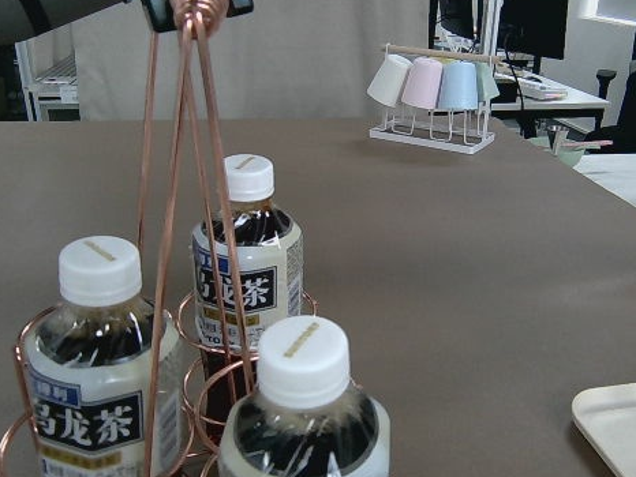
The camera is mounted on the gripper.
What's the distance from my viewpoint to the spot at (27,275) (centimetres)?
72.2 cm
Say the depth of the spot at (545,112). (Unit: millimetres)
2156 mm
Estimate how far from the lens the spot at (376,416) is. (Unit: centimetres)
24.7 cm
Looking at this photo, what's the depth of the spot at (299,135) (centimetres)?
130.0 cm
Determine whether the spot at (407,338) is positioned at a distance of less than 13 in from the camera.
Nope
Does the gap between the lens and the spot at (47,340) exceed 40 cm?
Nope
